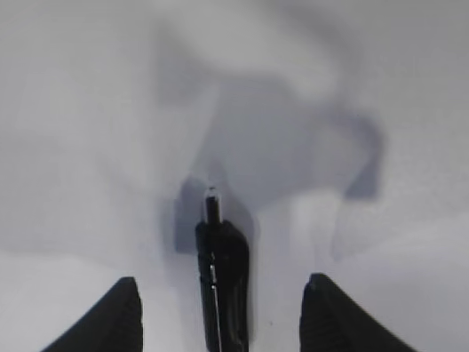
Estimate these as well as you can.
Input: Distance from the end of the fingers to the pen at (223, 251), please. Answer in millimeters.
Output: 13 mm
